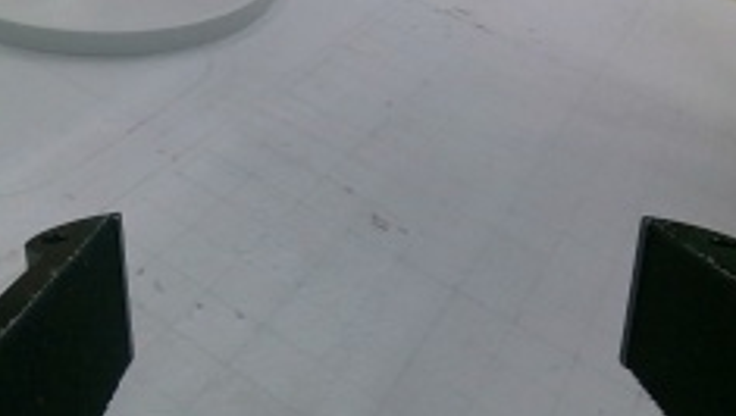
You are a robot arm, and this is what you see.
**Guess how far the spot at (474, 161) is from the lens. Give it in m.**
0.319 metres

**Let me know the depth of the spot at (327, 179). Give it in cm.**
28.9 centimetres

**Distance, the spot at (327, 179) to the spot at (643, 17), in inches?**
11.5 inches

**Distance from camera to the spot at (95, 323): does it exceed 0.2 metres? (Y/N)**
N

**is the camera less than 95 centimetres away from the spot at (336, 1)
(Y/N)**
Y

